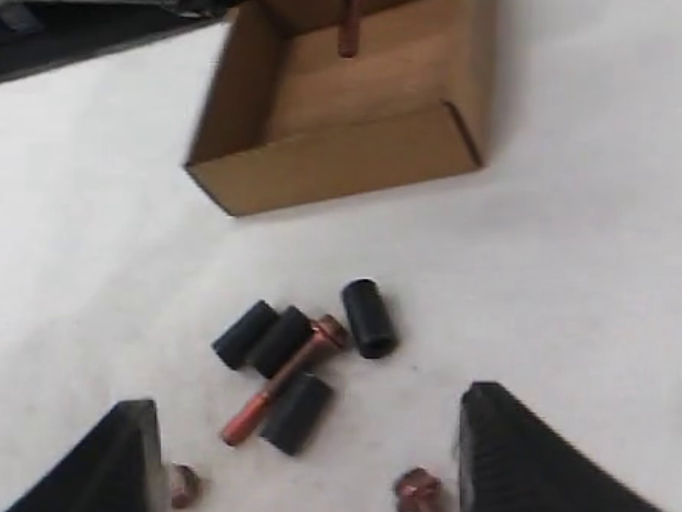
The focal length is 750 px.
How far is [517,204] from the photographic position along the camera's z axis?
1.130ft

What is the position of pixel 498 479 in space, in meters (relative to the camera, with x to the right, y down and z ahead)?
(0.022, 0.031, 0.106)

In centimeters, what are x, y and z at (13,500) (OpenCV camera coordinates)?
(-16.7, 12.4, 37.7)

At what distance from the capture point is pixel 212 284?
0.401 metres

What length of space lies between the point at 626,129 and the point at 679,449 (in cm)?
14.6

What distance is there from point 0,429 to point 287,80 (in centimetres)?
26.6

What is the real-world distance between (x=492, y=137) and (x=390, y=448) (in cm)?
16.1

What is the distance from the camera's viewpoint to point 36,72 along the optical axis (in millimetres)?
632

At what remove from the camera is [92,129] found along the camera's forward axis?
1.768 ft

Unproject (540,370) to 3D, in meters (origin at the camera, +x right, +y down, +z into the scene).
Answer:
(0.078, 0.044, 0.299)

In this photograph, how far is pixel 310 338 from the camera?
0.342 m

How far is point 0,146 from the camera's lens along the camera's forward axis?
583mm

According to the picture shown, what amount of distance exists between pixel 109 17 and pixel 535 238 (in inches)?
17.82

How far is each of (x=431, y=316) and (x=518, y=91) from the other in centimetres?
13.1

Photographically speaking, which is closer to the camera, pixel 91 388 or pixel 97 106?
pixel 91 388

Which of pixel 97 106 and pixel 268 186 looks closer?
pixel 268 186

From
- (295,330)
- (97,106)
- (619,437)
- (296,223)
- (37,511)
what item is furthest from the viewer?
(97,106)

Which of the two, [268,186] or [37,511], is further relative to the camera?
[268,186]

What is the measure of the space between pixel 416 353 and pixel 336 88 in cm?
18.9

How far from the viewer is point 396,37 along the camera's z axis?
44.6 centimetres

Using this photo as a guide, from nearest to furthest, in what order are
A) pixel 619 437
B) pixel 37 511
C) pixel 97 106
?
pixel 37 511, pixel 619 437, pixel 97 106

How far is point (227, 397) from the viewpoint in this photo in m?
0.356

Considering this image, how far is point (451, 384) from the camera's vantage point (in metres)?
0.311
